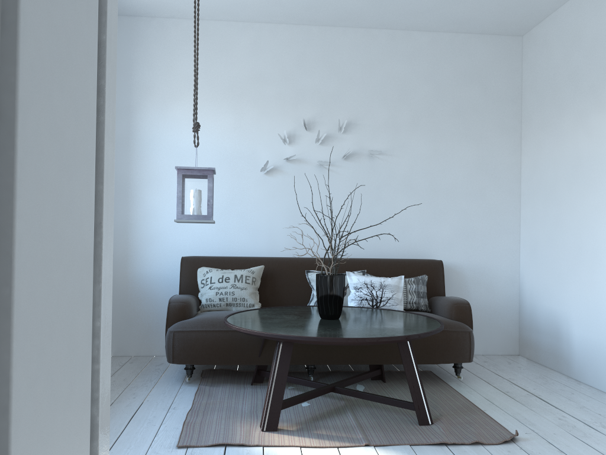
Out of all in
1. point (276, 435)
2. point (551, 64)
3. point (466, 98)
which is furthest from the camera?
point (466, 98)

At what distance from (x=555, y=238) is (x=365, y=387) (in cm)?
193

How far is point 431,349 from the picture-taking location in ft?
11.6

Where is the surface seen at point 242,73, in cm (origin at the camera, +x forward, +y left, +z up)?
(443, 51, 138)

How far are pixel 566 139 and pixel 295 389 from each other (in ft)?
8.95

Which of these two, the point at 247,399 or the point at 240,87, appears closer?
the point at 247,399

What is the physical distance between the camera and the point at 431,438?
2.59 m

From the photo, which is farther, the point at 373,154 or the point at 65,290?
the point at 373,154

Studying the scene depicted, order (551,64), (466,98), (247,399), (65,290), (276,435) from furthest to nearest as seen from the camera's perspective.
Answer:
1. (466,98)
2. (551,64)
3. (247,399)
4. (276,435)
5. (65,290)

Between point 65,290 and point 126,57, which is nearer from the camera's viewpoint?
point 65,290

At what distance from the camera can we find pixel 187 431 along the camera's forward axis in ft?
8.55

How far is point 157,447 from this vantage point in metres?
2.44

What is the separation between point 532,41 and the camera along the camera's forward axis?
14.7 ft

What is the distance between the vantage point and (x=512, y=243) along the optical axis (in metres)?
4.62

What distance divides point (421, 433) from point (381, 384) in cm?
92

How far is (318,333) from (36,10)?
2.31 m

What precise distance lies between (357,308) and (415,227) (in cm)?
120

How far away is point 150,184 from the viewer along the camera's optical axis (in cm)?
435

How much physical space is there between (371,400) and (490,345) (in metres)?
2.04

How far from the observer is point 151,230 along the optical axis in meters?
4.35

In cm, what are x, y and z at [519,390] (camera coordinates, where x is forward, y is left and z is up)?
(349, -144, -102)

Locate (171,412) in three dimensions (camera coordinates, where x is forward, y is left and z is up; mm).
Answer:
(2936, 733, -977)

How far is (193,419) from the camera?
275 centimetres
